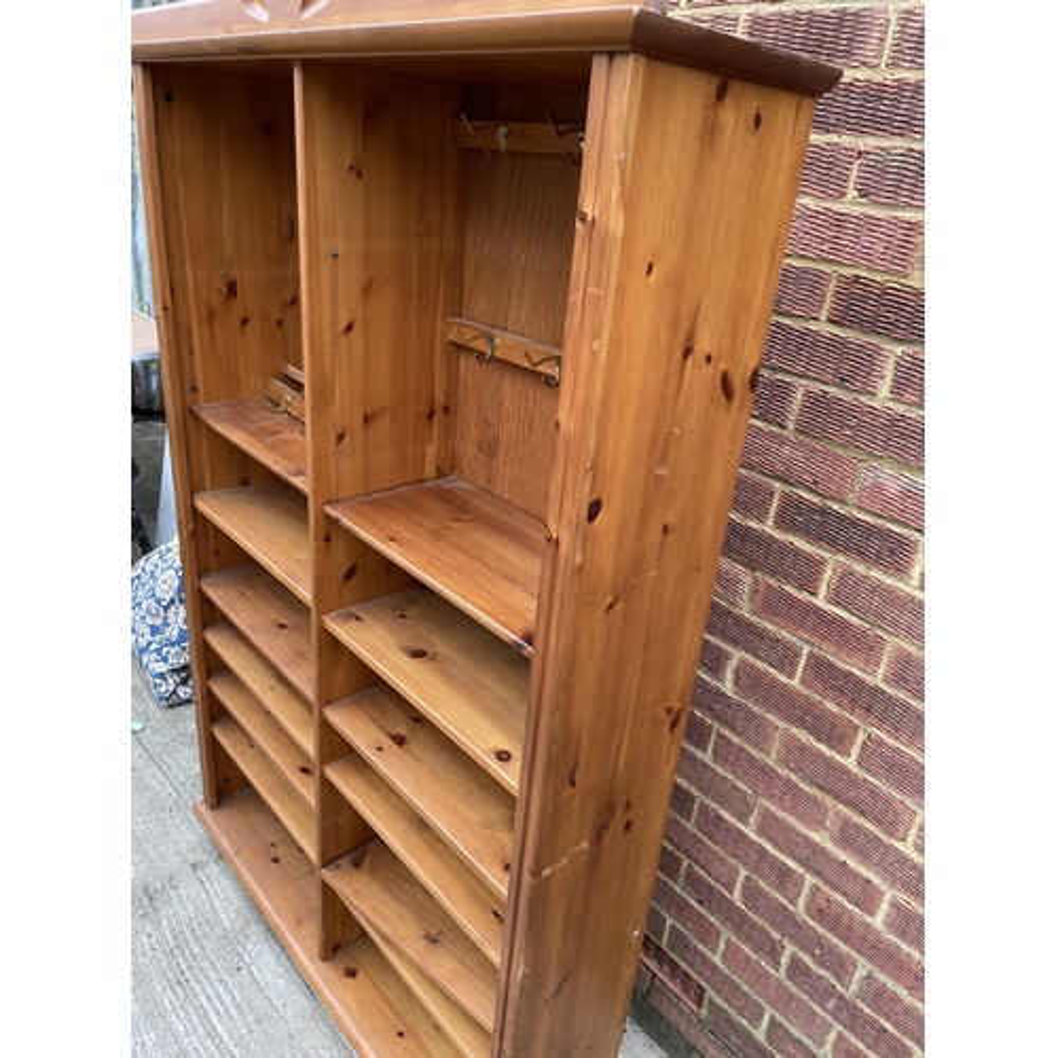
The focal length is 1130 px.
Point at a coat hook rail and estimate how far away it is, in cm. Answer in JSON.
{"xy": [521, 136], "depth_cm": 227.3}
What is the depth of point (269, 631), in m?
3.088
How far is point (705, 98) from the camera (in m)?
1.742
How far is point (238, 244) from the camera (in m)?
2.971
